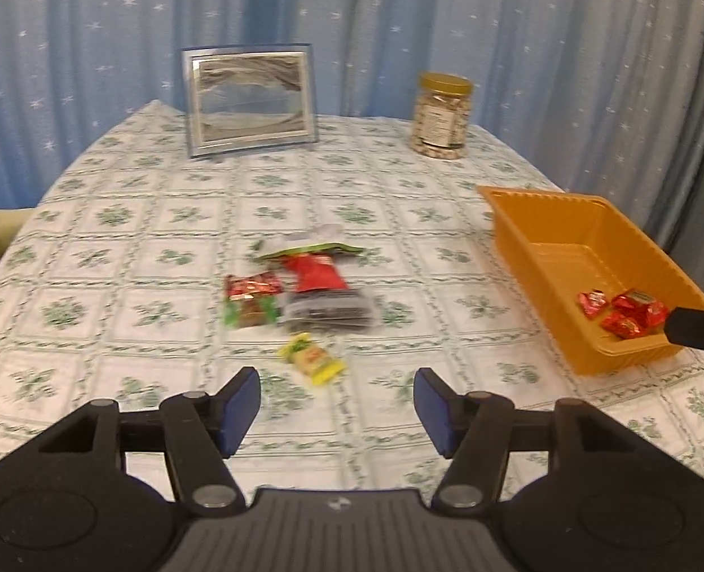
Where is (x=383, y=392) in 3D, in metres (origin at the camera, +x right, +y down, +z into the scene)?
(0.024, 0.081, 0.314)

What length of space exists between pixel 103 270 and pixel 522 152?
1094mm

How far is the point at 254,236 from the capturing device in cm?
46.1

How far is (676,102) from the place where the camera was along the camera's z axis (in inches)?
37.85

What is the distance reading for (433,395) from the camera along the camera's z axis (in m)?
0.116

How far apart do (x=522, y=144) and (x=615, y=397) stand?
0.944 meters

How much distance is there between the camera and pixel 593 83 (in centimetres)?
88.0

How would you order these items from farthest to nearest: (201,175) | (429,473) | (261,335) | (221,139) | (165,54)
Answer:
(165,54)
(221,139)
(201,175)
(261,335)
(429,473)

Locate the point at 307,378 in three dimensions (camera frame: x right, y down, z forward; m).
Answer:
(-0.034, 0.071, 0.318)

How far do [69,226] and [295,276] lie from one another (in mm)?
302

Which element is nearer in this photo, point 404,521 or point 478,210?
point 404,521

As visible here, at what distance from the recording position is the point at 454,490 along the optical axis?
2.48 inches

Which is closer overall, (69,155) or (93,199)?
(93,199)

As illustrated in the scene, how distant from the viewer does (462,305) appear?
404 mm

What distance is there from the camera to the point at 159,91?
79.2 cm

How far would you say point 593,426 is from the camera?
81mm

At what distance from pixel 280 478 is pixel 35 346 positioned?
24.6cm

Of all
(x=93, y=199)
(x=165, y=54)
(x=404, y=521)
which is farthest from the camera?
(x=165, y=54)

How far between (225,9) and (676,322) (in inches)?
36.26

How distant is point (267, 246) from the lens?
1.325 feet

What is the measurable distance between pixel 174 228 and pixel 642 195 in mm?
1430

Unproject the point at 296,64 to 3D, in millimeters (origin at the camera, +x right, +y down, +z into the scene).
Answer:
(-89, -364, 622)
